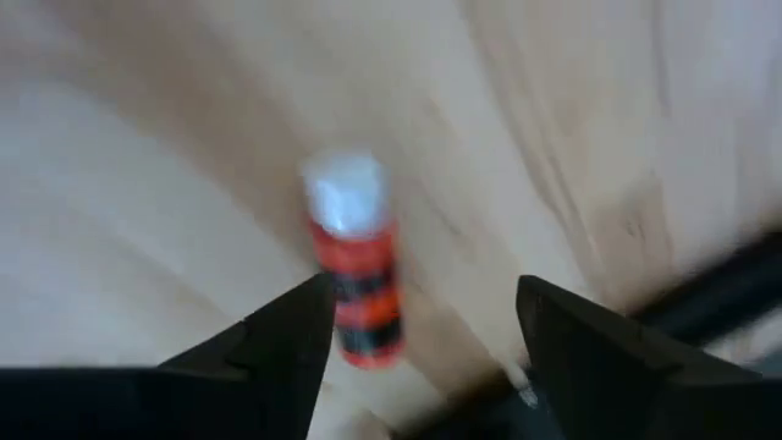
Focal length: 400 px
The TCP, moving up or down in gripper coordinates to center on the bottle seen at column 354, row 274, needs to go 21 mm down.
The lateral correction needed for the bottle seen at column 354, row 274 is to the left.
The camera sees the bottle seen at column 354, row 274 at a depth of 162 mm.
